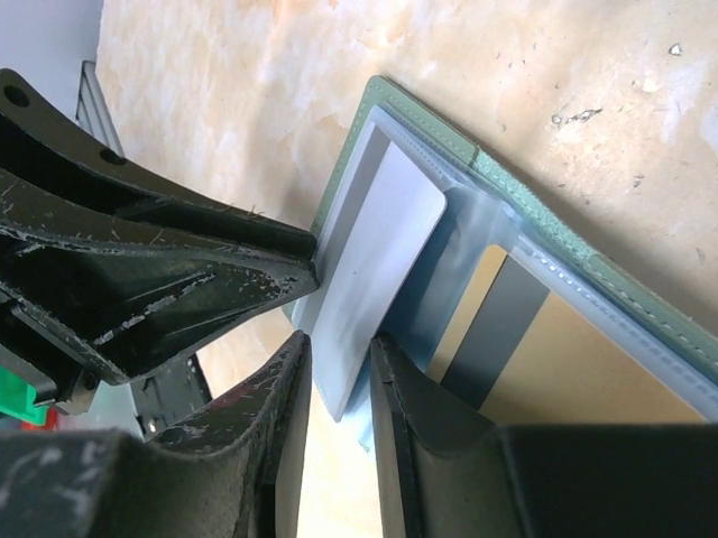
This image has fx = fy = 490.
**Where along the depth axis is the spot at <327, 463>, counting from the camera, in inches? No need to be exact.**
8

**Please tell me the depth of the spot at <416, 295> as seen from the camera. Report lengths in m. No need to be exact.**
0.14

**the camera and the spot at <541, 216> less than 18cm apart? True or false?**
True

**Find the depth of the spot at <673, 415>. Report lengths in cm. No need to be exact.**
9

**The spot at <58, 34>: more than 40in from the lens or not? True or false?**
False

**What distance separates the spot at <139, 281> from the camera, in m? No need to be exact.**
0.16

